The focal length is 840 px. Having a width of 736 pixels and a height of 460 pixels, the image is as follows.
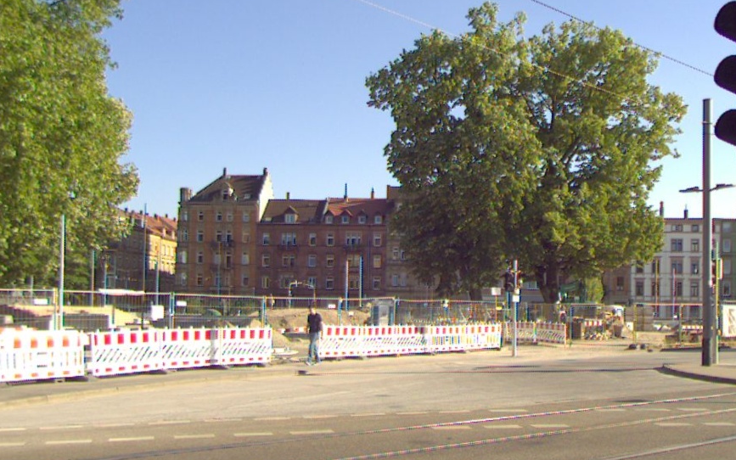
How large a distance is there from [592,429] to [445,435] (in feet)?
6.18

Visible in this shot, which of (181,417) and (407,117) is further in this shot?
(407,117)

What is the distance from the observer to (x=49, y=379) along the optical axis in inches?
692

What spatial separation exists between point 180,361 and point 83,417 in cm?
1152

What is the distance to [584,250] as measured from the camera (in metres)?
62.3

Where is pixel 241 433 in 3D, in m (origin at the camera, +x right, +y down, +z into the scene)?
(-1.44, 2.25, 9.57)

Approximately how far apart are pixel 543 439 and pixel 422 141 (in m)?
46.0

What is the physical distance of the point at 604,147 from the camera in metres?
55.0

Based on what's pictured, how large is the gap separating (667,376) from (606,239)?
3675 centimetres

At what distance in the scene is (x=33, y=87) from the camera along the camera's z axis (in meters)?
26.9

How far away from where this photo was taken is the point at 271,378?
18091 millimetres

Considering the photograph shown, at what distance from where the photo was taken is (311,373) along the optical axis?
65.5 ft

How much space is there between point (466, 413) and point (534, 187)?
154ft

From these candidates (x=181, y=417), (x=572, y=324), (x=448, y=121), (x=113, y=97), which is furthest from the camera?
(x=448, y=121)

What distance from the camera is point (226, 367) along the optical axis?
68.8ft

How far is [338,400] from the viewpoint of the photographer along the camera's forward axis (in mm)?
13343

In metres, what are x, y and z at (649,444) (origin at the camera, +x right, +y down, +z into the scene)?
(3.12, 2.26, 8.92)

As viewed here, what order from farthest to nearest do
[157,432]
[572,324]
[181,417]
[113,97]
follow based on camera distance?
[572,324], [113,97], [181,417], [157,432]

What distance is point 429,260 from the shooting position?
5423 centimetres

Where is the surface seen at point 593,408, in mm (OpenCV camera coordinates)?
(3346, 2538, 12045)

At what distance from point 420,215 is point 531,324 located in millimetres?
15761

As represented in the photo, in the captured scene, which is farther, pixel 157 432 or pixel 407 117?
pixel 407 117
